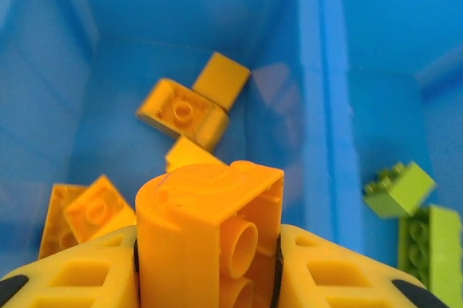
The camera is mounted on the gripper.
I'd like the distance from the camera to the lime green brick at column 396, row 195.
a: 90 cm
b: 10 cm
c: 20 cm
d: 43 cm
c

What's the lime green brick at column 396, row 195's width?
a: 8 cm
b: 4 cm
b

